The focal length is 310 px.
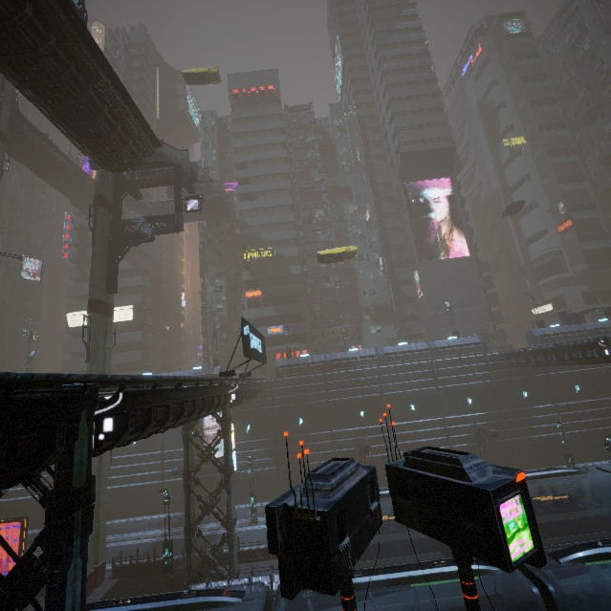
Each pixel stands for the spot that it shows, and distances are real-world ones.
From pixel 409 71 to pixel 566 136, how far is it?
34380 millimetres

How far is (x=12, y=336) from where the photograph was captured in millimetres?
56308

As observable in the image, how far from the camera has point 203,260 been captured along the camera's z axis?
167 ft

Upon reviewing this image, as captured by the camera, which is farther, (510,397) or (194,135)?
(194,135)

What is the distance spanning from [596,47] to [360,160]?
58807 millimetres

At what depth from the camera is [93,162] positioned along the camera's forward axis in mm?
23054

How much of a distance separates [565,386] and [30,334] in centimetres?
6193

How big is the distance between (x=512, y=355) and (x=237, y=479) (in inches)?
1228

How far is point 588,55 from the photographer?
216 ft

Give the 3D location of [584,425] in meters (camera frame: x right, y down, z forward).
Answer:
(29.16, 12.58, 32.01)

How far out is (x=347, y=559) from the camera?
5516 millimetres

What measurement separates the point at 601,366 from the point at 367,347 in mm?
26530

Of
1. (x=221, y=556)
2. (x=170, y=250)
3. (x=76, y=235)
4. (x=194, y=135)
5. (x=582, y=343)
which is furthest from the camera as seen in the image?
(x=194, y=135)

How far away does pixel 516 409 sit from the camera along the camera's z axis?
32.5m

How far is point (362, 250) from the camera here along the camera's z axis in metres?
50.6

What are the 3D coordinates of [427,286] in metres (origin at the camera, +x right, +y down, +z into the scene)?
(18.96, -2.96, 47.40)

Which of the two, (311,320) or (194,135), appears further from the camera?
(194,135)

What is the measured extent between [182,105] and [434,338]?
215 ft

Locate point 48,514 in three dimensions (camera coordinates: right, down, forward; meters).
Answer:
(-5.72, 4.65, 6.80)

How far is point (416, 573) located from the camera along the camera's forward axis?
9.84 meters

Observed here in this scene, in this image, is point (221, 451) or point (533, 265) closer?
point (221, 451)

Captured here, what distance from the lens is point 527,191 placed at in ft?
199

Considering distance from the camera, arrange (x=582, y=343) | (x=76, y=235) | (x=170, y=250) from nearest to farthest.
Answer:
(x=582, y=343), (x=76, y=235), (x=170, y=250)
